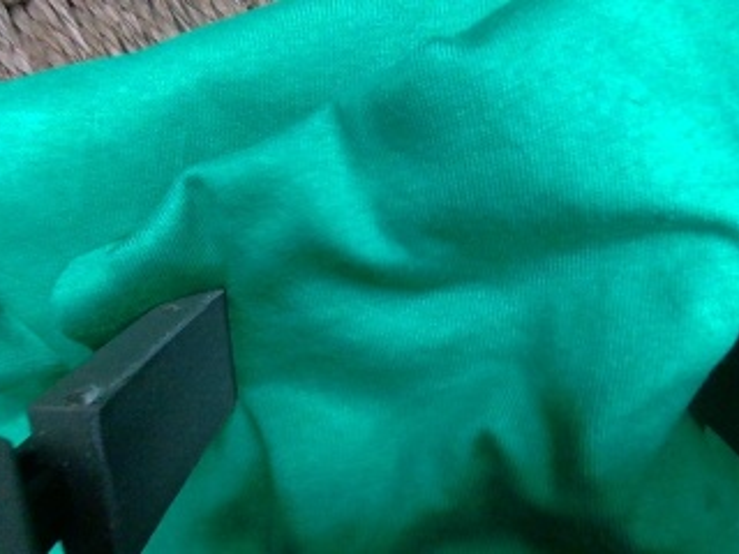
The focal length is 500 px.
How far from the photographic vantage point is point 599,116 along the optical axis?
0.058m

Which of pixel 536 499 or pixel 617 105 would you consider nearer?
pixel 617 105

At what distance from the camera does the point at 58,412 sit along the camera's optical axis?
59 millimetres

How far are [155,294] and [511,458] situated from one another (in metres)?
0.063

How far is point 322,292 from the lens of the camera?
7.8 cm

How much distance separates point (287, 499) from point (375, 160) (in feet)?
0.203

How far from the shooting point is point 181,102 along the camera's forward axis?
0.077 metres

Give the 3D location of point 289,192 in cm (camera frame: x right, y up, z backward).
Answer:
(-1.1, 1.2, -7.2)

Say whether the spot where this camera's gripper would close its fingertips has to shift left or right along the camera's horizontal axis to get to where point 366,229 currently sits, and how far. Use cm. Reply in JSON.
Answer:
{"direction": "left", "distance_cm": 2.1}

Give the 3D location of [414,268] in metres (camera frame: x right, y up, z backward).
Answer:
(0.007, 0.001, -0.073)

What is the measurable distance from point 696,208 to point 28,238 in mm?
98

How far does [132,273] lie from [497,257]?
56 mm

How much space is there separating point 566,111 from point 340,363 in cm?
5.1

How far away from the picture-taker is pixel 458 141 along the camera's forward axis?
0.204 ft

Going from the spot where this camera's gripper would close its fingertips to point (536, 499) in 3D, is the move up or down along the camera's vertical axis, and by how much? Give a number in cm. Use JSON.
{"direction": "down", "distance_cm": 3.0}

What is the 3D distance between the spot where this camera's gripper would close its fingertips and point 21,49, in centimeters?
11.0

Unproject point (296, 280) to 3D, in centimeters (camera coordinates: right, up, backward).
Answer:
(-1.1, -0.1, -7.8)

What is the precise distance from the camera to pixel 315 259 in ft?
0.248

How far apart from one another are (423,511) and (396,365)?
0.029 m

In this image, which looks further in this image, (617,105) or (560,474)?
(560,474)

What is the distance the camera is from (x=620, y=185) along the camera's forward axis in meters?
0.058

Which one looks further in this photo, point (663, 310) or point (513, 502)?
point (513, 502)

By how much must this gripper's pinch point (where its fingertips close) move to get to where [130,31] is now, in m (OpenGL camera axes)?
(-0.073, 0.062, -0.004)

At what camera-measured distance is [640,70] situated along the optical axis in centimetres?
5.9

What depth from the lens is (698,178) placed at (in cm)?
5.9
